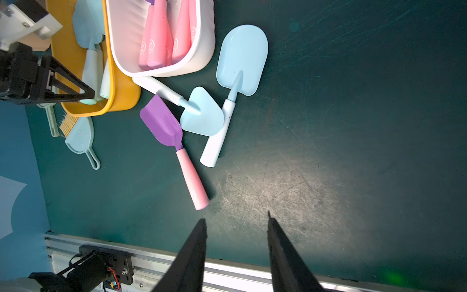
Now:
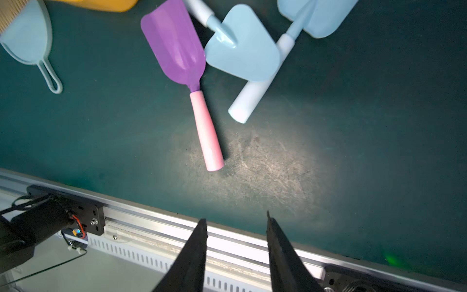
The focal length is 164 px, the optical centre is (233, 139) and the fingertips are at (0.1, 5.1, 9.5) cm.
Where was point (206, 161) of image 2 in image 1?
[193, 201]
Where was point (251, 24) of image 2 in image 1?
[205, 98]
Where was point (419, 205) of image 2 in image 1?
[380, 212]
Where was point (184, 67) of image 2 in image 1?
[171, 134]
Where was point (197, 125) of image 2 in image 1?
[183, 174]
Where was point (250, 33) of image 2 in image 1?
[205, 104]
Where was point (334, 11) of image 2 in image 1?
[254, 77]
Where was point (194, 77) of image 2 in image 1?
[178, 139]
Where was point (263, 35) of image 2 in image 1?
[213, 103]
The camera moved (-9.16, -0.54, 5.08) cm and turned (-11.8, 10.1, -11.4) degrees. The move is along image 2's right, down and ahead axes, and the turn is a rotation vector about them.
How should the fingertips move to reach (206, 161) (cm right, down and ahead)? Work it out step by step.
Match in image 1: (193, 201)
Lens distortion: small
Without the rotation = (193, 201) rotated by (11.8, -10.1, 11.4) degrees = (155, 156)
Shift in x = 155 − 206 = -51 px
Pixels from centre = 155 − 233 = -78 px
Depth = (focal length × move right − pixels from centre × move ahead) / shift = (164 × (-9.16) − (-78) × 5.08) / (-51) = (-1502.24 − (-396.24)) / (-51) = -1106 / (-51) = 21.7 cm
Right of the camera ≈ -3.5 cm
Down from the camera ≈ 2.7 cm
Offset = (right, down, depth) − fingertips = (-3.5, 2.7, 21.7) − (0.1, 5.1, 9.5) = (-3.6, -2.4, 12.2) cm
Would closing now pinch that exact spot? no
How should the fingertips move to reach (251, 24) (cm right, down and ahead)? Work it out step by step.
Match in image 1: (205, 98)
Lens distortion: small
Without the rotation = (205, 98) rotated by (11.8, -10.1, 11.4) degrees = (184, 48)
Shift in x = 184 − 251 = -67 px
Pixels from centre = 184 − 233 = -49 px
Depth = (focal length × move right − pixels from centre × move ahead) / shift = (164 × (-9.16) − (-49) × 5.08) / (-67) = (-1502.24 − (-248.92)) / (-67) = -1253.32 / (-67) = 18.7 cm
Right of the camera ≈ 2.1 cm
Down from the camera ≈ -12.1 cm
Offset = (right, down, depth) − fingertips = (2.1, -12.1, 18.7) − (0.1, 5.1, 9.5) = (2.0, -17.2, 9.2) cm
Would closing now pinch that exact spot? no
